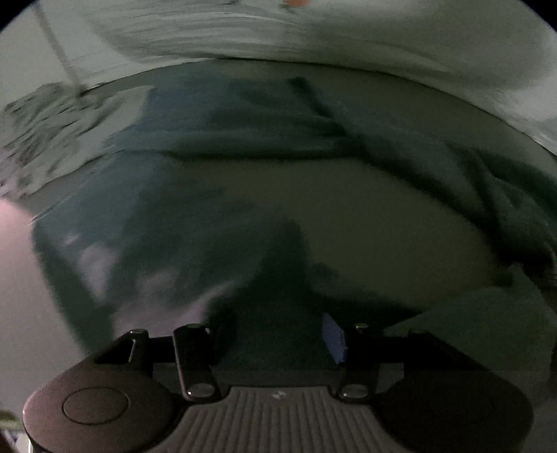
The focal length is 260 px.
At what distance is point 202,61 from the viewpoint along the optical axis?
44.5 centimetres

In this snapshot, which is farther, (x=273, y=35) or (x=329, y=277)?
(x=273, y=35)

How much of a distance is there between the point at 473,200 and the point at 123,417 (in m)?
0.346

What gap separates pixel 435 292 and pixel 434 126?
0.294 m

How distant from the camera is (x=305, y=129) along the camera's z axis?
0.292 m

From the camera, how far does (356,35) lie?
0.324 meters

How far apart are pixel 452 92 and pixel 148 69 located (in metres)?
0.686

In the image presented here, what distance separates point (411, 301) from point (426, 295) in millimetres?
19

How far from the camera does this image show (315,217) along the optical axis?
0.245 m

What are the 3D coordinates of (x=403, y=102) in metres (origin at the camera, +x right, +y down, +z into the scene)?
(0.223, -0.252, 0.361)

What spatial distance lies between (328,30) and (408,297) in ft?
1.456

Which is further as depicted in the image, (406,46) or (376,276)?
(406,46)

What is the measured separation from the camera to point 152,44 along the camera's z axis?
0.390 m

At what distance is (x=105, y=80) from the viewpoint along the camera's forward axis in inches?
18.82

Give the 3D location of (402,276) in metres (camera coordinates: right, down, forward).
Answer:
(0.114, 0.026, 0.213)

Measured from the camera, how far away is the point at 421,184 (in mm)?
261

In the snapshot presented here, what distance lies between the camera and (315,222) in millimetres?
242

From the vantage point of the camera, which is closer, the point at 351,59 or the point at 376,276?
the point at 376,276

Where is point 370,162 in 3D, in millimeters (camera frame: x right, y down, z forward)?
(113, -101, 282)

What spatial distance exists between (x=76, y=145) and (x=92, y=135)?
0.033m

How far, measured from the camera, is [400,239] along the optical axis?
0.232 metres
